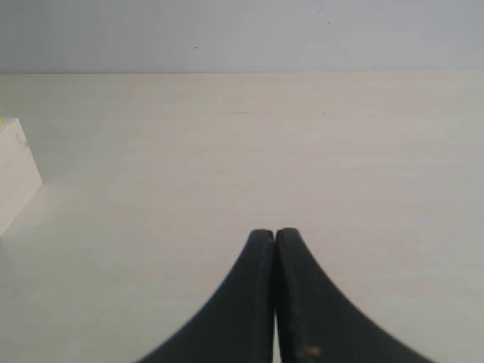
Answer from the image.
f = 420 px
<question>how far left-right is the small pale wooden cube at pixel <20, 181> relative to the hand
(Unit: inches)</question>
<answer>left: 9 inches</answer>
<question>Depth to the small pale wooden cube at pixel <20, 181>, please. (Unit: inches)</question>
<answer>16 inches</answer>
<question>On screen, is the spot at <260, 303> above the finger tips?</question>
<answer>no</answer>
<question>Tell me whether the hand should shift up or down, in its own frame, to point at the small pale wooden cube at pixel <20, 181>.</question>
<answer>down</answer>
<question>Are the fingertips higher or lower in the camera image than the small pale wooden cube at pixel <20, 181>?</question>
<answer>lower</answer>
